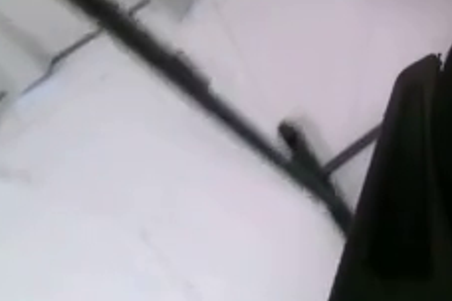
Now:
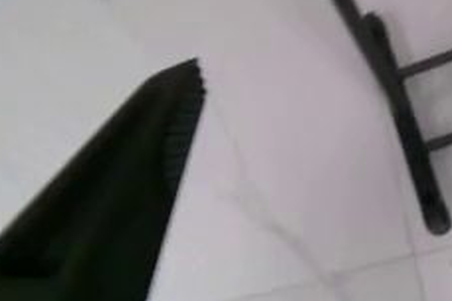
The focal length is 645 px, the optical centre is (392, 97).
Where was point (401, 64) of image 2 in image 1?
[323, 162]
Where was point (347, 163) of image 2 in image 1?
[299, 270]
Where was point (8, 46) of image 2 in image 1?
out of view
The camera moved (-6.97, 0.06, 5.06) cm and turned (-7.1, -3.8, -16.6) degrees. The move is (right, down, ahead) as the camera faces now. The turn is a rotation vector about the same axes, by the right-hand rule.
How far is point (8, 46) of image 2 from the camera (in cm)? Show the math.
Match in image 1: out of view, so can't triangulate
Depth: about 131.9 cm
